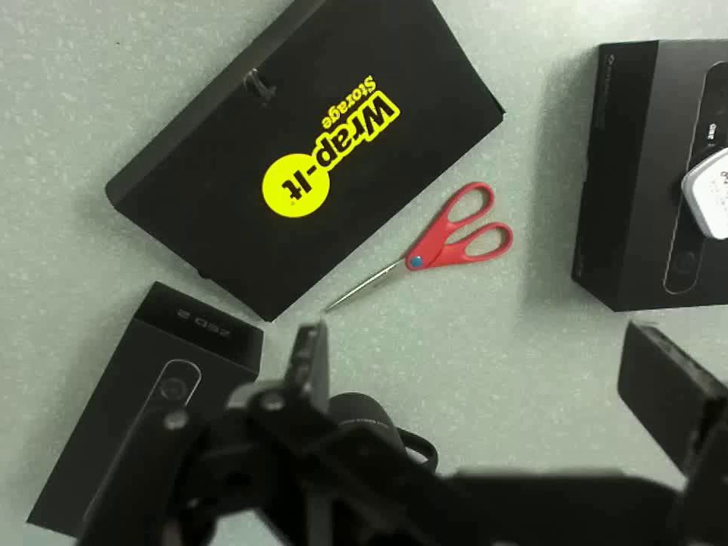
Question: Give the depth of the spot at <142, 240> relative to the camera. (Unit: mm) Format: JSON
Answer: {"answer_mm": 456}

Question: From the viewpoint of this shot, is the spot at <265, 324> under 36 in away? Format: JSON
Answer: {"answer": true}

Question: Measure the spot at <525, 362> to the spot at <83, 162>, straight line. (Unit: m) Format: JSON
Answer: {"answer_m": 0.426}

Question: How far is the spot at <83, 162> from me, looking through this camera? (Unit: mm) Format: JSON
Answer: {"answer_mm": 428}

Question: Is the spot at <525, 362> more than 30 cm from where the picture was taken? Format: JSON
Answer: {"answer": true}

